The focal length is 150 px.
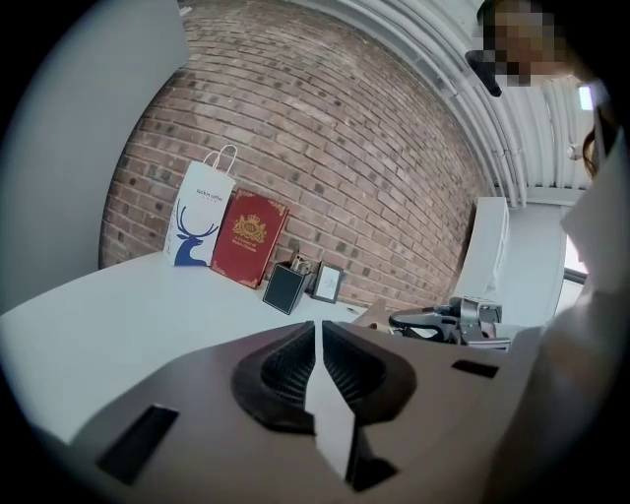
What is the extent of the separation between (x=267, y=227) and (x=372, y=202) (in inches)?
18.31

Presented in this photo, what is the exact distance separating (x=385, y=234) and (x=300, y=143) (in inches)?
21.25

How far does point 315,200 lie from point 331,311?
16.28 inches

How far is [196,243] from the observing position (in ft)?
1.134

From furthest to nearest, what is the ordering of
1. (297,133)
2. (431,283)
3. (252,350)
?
(431,283) → (297,133) → (252,350)

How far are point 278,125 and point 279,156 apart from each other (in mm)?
129

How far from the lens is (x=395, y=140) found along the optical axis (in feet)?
1.953

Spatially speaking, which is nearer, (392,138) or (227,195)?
(227,195)

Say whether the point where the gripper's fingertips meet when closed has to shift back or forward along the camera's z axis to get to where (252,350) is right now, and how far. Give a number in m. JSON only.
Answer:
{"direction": "back", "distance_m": 0.047}

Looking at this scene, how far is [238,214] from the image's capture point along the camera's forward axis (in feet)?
1.326

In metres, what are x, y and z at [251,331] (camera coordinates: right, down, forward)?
(-0.124, 0.159, 0.257)

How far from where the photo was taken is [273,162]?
0.475m

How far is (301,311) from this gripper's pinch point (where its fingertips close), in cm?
34.1

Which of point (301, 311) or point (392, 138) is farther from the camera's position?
point (392, 138)

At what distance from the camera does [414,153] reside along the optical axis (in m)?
0.643

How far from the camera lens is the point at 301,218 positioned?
0.540m

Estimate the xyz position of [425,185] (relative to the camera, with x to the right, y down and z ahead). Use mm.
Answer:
(639, -374, 700)

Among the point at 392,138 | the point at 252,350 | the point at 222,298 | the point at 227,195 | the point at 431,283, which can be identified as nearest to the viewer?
the point at 252,350

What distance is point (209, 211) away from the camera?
13.82 inches

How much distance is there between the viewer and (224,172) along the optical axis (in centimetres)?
43.5

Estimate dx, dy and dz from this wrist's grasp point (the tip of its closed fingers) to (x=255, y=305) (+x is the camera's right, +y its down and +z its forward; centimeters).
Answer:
(-15.8, 8.7, 23.8)

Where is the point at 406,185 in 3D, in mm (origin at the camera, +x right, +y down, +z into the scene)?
(467, -333, 657)

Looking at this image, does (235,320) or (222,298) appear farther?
(222,298)

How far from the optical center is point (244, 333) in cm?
24.5

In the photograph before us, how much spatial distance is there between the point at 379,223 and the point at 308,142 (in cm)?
45.9

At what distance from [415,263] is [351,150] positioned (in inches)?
27.54

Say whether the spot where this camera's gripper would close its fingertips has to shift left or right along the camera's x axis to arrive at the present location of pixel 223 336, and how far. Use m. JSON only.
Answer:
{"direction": "left", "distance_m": 0.165}
